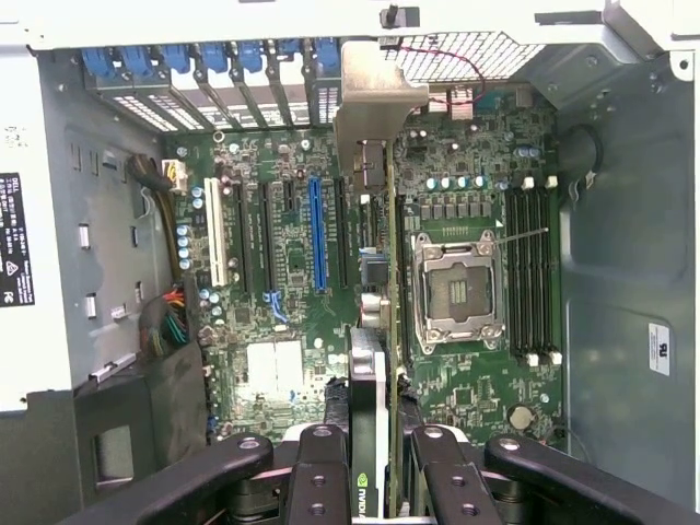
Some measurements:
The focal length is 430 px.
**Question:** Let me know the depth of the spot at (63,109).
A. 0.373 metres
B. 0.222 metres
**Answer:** B

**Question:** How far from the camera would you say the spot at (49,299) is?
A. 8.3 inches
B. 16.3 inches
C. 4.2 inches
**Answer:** A

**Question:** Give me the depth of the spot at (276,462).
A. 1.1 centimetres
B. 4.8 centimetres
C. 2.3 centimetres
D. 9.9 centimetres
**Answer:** D

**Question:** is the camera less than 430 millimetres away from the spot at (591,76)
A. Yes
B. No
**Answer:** A

